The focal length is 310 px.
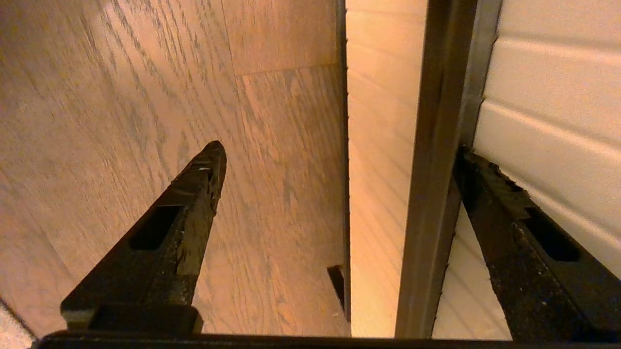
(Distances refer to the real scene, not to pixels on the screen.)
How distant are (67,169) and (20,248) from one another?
0.128 meters

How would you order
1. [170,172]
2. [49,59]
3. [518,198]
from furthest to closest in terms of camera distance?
[170,172], [49,59], [518,198]

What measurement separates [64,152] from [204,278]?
0.253 meters

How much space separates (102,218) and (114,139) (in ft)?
0.363

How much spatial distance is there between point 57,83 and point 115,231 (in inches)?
7.41

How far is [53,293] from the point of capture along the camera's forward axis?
42.0 cm

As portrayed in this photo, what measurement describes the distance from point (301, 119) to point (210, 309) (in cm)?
35.2

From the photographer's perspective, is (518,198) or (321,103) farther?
(321,103)

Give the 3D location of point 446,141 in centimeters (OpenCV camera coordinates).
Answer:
(5.3, -1.4, 12.3)

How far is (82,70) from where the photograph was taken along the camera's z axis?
0.308 metres

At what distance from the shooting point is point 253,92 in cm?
36.0

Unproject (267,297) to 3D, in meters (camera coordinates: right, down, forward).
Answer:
(-0.075, 0.206, 0.531)

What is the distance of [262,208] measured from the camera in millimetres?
441

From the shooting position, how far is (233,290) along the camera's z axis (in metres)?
0.504

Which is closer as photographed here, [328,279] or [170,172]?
[170,172]

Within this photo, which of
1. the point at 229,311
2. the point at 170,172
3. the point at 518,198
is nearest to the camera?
the point at 518,198

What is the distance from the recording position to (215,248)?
1.492 ft

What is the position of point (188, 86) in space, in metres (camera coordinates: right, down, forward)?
(-0.134, -0.099, 0.340)

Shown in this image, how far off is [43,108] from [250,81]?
211mm

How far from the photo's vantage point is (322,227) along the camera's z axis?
0.484m

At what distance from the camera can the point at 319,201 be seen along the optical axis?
0.459 metres

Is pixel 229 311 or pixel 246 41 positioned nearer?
pixel 246 41

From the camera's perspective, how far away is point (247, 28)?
0.327 metres
